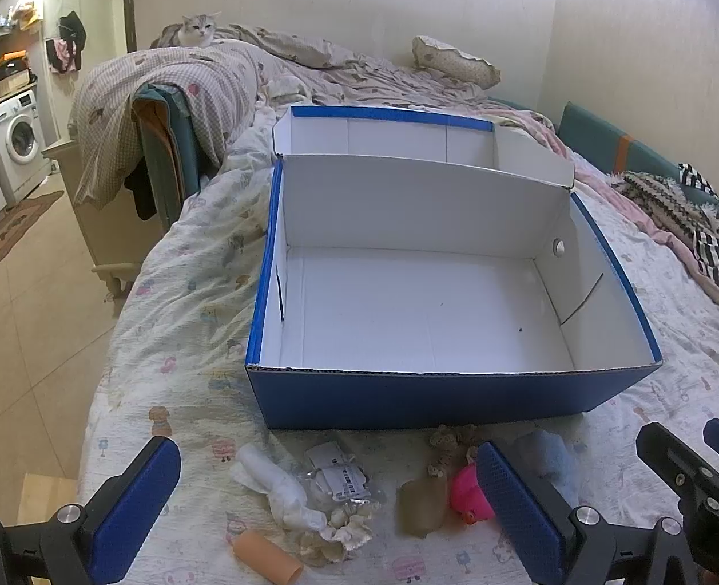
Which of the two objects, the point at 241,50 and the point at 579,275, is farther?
the point at 241,50

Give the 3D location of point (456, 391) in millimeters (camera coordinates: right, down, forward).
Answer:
(62, 61, 212)

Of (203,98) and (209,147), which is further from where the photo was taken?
(209,147)

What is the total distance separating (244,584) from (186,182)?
0.595 metres

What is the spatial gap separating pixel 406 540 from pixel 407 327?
0.204m

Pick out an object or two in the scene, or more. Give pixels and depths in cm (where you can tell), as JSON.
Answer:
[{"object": "empty blue box", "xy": [447, 398], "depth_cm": 22.3}, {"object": "white cloth wad", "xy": [275, 481], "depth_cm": 21.1}, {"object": "orange roll", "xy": [267, 558], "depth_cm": 17.5}, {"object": "cat", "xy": [199, 32]}, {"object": "plastic packet", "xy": [341, 475], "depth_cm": 23.3}]

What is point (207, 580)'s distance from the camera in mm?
161

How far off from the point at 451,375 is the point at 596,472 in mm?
234

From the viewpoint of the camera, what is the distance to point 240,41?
3.099 ft

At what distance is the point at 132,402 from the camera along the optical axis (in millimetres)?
252

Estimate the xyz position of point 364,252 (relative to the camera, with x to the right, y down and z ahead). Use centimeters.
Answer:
(0.6, -4.7, 41.4)

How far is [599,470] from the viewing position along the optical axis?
25.7cm

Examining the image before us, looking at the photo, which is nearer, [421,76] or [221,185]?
[221,185]

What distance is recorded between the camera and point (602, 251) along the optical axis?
1.000 feet

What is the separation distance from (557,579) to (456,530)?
0.206 metres

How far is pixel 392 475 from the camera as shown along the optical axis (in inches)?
9.85

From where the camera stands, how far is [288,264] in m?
0.392

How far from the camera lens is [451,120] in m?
0.531
